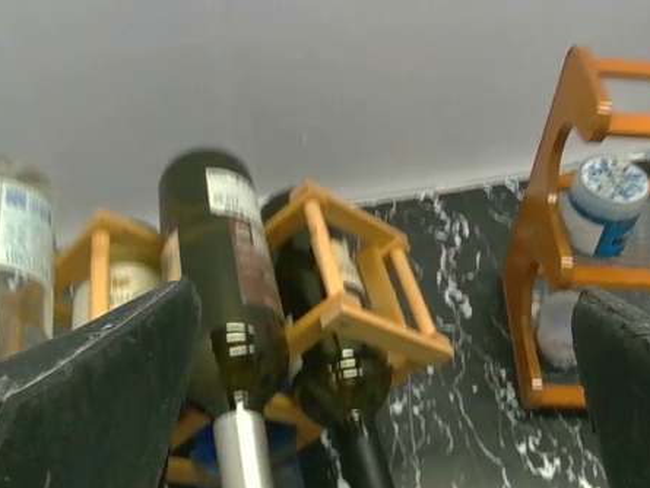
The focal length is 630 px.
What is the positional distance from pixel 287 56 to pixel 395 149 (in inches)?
7.99

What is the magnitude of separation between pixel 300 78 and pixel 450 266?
0.925 ft

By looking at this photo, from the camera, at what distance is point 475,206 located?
82.2 centimetres

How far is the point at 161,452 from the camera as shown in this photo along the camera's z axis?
5.26 inches

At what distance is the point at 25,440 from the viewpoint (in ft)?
0.28

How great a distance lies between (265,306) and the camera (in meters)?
0.41

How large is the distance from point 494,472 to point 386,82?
44.5cm

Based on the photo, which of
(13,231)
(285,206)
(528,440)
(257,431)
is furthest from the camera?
(528,440)

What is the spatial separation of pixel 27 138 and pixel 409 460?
20.19 inches

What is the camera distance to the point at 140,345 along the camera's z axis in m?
0.12

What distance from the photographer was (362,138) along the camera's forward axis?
793 millimetres

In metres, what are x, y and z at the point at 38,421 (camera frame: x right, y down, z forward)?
(-0.038, 0.023, 0.088)

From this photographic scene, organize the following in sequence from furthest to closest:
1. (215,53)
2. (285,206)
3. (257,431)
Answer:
1. (215,53)
2. (285,206)
3. (257,431)

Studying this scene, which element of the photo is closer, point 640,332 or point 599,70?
point 640,332

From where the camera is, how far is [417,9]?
685 millimetres

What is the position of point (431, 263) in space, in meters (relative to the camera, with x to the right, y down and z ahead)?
(0.130, 0.023, 0.753)

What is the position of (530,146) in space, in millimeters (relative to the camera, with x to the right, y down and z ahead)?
(294, -138, 869)

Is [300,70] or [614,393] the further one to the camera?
[300,70]

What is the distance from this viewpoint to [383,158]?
0.82 meters

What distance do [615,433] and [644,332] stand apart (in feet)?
0.08

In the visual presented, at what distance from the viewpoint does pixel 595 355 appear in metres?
0.13

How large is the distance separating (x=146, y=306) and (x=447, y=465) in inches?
20.42

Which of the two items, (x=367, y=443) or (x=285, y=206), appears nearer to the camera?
(x=367, y=443)
